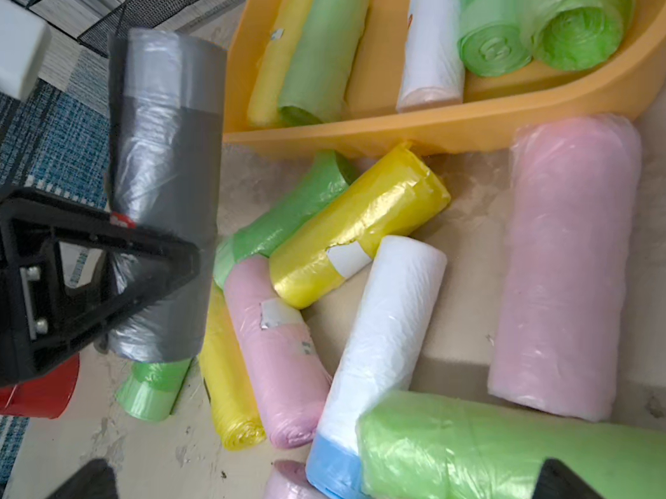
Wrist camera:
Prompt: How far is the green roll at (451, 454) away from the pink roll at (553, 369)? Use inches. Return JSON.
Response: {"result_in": 2.3}

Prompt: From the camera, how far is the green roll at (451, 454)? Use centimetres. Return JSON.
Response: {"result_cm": 19.7}

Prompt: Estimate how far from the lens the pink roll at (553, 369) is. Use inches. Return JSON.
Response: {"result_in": 7.4}

